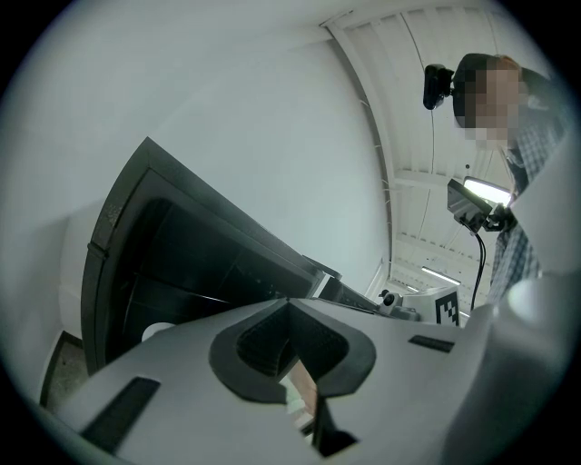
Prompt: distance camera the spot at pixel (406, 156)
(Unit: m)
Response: 1.39 m.

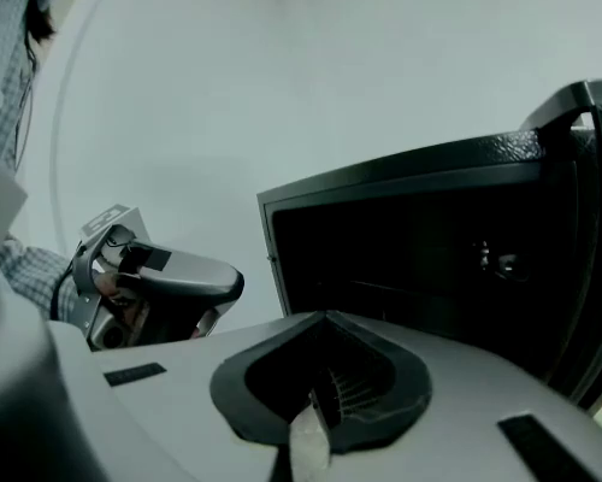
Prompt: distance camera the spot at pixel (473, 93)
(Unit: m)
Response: 0.25 m.

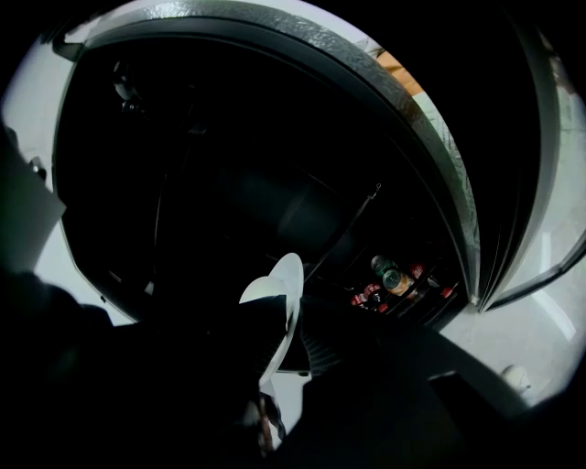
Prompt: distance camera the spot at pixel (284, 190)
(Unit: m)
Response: 0.33 m.

